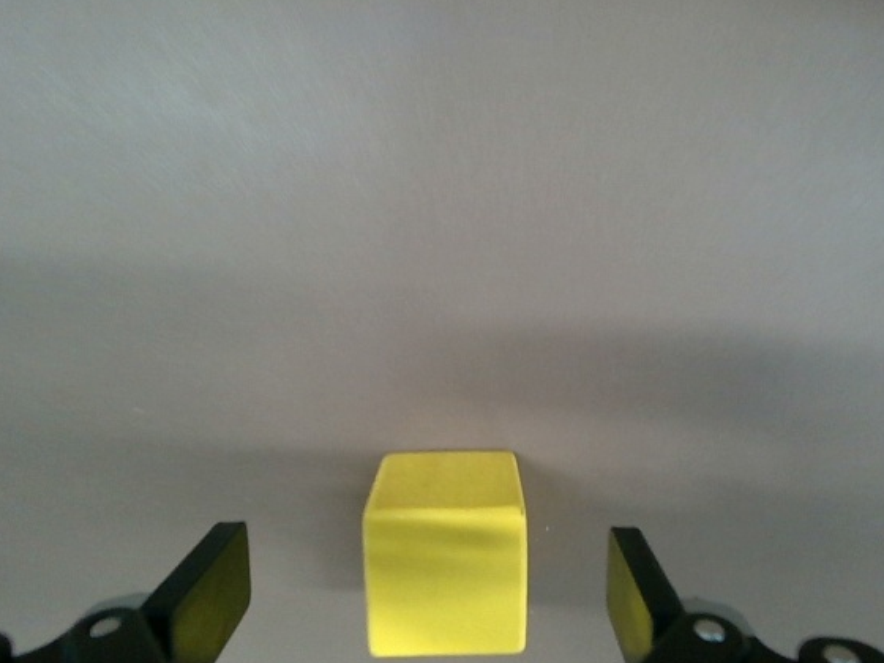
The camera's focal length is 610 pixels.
Input: What would you say the width of the yellow block at (444, 551) is? Answer in a sentence.
Output: The span of the yellow block at (444, 551) from edge to edge is 4.9 cm.
Input: How far is the yellow block at (444, 551) from where the picture was taken? Answer in a sentence.
Output: From where the picture was taken, the yellow block at (444, 551) is about 18.3 cm away.
